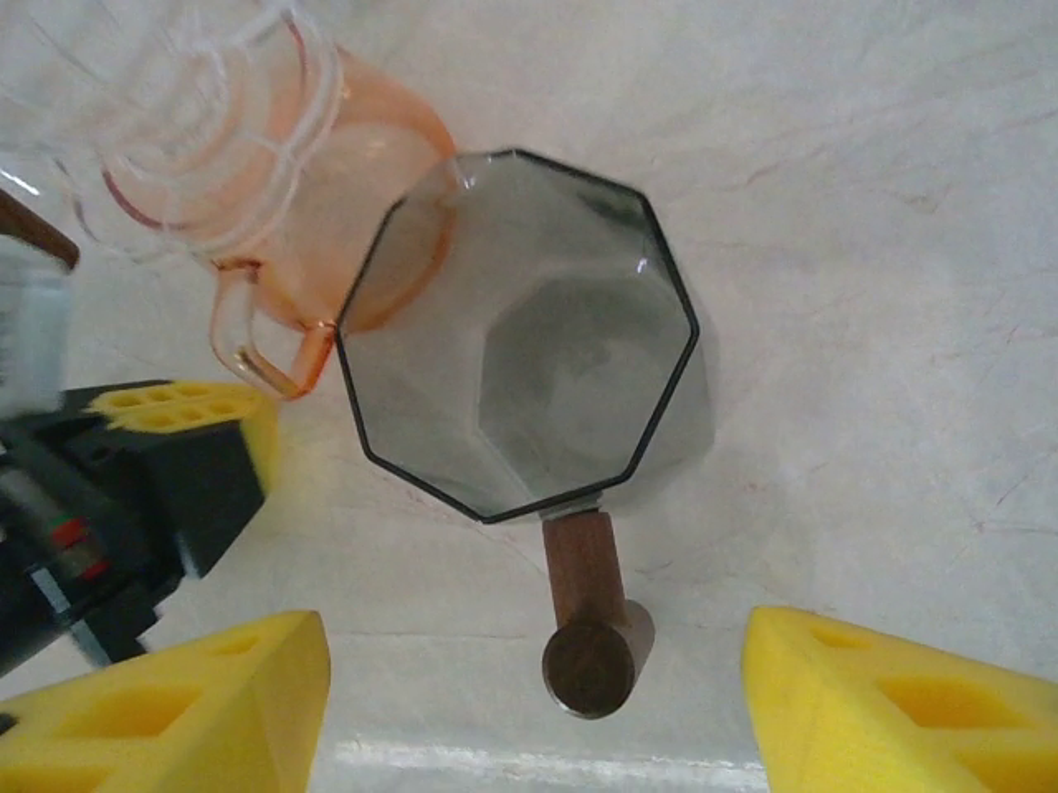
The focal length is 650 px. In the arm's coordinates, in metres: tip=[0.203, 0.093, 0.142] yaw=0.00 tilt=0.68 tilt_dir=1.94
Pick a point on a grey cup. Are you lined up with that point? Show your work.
Grey cup: at (521, 331)
Going straight down, the gripper lands at: (599, 594)
Offset right in the image ≈ -0.041 m
Offset up in the image ≈ 0.084 m
Image right, in the arm's axes = (cos(yaw), sin(yaw)) = (cos(0.00), sin(0.00)) = (1.000, 0.000)
Image up, in the arm's axes = (-sin(yaw), cos(yaw)) = (0.000, 1.000)
Move = offset right × image right + offset up × image up = -0.041 × (1.000, 0.000) + 0.084 × (0.000, 1.000) = (-0.041, 0.084) m
New position = tip + move = (0.203, 0.093) + (-0.041, 0.084) = (0.162, 0.177) m
Length of the move = √((-0.041)² + 0.084²) = 0.093 m
Lined up (within 0.02 m)? 0.093 ≥ 0.02, so no
